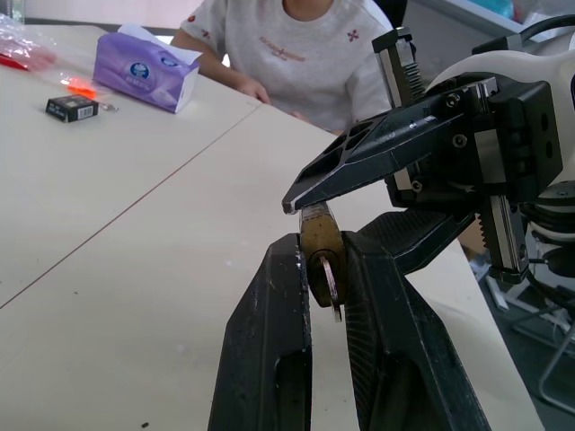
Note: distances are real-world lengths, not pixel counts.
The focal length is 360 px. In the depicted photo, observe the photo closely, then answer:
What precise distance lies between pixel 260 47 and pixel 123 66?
0.442 metres

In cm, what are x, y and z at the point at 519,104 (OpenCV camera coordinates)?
(7.1, -3.5, 10.7)

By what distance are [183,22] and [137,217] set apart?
784 mm

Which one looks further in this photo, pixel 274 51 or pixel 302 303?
pixel 274 51

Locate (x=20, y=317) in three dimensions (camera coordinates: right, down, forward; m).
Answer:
(-0.147, 0.054, 0.192)

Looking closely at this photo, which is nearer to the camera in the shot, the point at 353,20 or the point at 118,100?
the point at 118,100

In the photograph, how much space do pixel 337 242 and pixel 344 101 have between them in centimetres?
81.8

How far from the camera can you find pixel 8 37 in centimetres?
43.7

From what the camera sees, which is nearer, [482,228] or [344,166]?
[344,166]

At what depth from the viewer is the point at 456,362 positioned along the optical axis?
0.203ft

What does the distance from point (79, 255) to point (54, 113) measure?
21.1 centimetres

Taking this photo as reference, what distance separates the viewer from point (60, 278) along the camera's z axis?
22.0 centimetres

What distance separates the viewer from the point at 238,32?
2.721 ft

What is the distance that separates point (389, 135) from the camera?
10.8 centimetres

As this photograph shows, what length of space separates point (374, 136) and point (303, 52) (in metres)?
0.774

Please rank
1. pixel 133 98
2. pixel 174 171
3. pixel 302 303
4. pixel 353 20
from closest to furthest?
pixel 302 303, pixel 174 171, pixel 133 98, pixel 353 20

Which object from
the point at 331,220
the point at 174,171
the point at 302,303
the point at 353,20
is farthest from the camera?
the point at 353,20

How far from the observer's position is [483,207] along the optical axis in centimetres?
13.0

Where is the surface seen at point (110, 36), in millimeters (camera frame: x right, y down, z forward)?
(-224, -231, 441)

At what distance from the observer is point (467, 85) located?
0.116 metres

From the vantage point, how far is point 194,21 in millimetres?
862

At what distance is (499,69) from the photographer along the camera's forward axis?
0.125m

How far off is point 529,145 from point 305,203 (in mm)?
74
